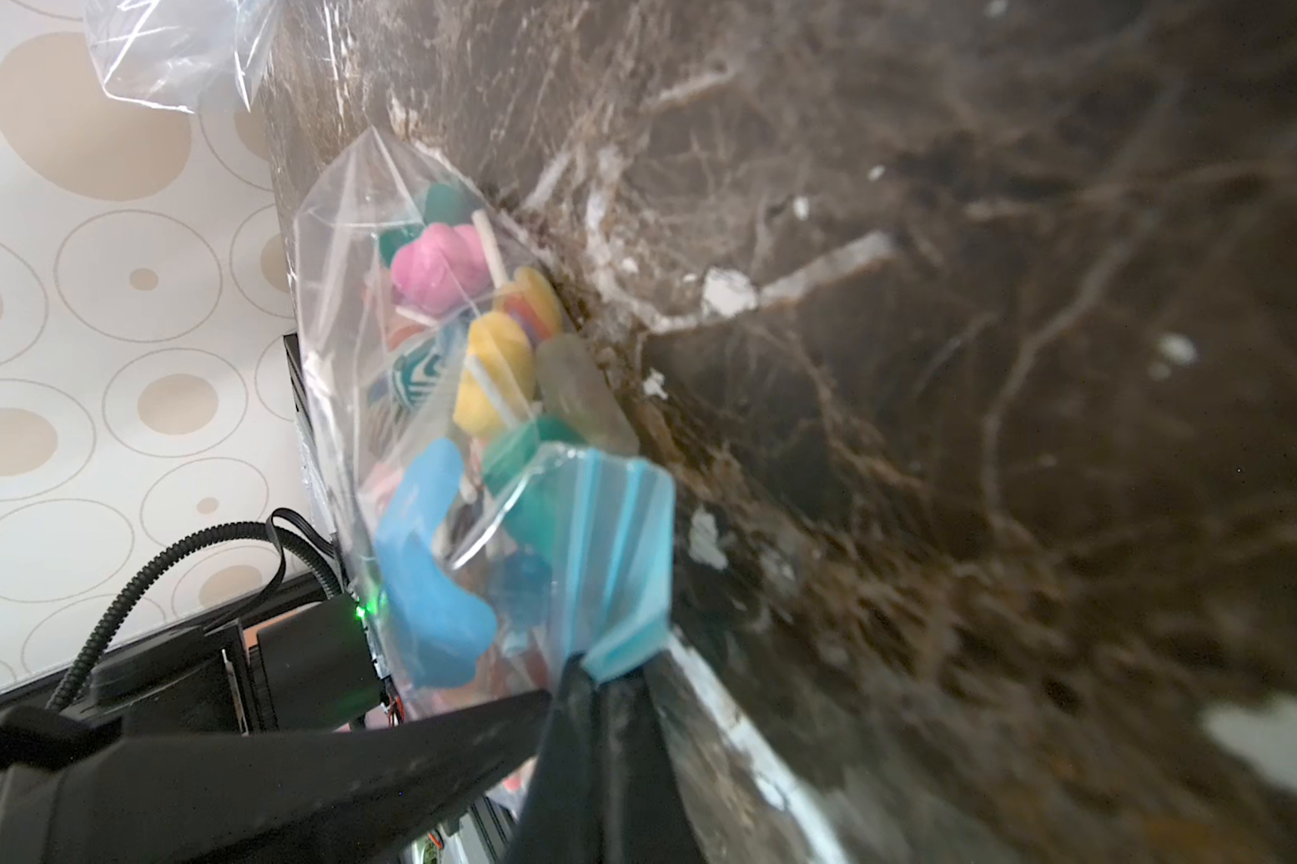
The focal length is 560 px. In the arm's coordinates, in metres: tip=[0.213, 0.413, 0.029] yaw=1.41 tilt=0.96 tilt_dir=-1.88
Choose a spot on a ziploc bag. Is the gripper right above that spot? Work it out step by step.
Ziploc bag: pixel (502, 514)
Where the gripper would land: (679, 633)
Error right in the image ~ -0.017 m
Error up in the image ~ 0.025 m
Image right, in the arm's axes = (cos(yaw), sin(yaw)) = (cos(1.41), sin(1.41)) = (0.160, 0.987)
Image up, in the arm's axes = (-sin(yaw), cos(yaw)) = (-0.987, 0.160)
Move = error right * image right + error up * image up = -0.017 * (0.160, 0.987) + 0.025 * (-0.987, 0.160) = (-0.027, -0.013) m
Goal = tip + move = (0.213, 0.413) + (-0.027, -0.013) = (0.186, 0.400) m
Length of the move = sqrt((-0.027)**2 + (-0.013)**2) = 0.030 m
Lined up (within 0.02 m)? 0.030 >= 0.02, so no
